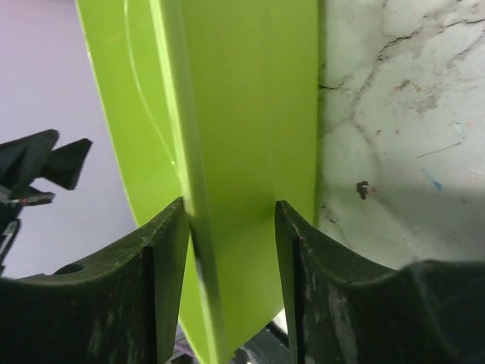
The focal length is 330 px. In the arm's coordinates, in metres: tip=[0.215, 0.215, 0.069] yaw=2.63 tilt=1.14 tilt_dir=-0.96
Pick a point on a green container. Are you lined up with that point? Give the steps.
Green container: pixel (203, 49)
Going straight down, the gripper lands at: (302, 187)
Offset right in the image ≈ 0.011 m (as if seen from straight overhead; perspective puts the point's pixel left of the landing spot)
Offset up in the image ≈ 0.070 m
Image right, in the arm's axes = (cos(yaw), sin(yaw)) = (cos(2.63), sin(2.63)) = (-0.872, 0.490)
Image up, in the arm's axes = (-sin(yaw), cos(yaw)) = (-0.490, -0.872)
Move = offset right * image right + offset up * image up = 0.011 * (-0.872, 0.490) + 0.070 * (-0.490, -0.872) = (-0.044, -0.056) m
New position = tip + move = (0.215, 0.215) + (-0.044, -0.056) = (0.171, 0.159) m
Distance to move = sqrt((-0.044)^2 + (-0.056)^2) = 0.071 m
Lined up (within 0.02 m)? 0.071 >= 0.02, so no
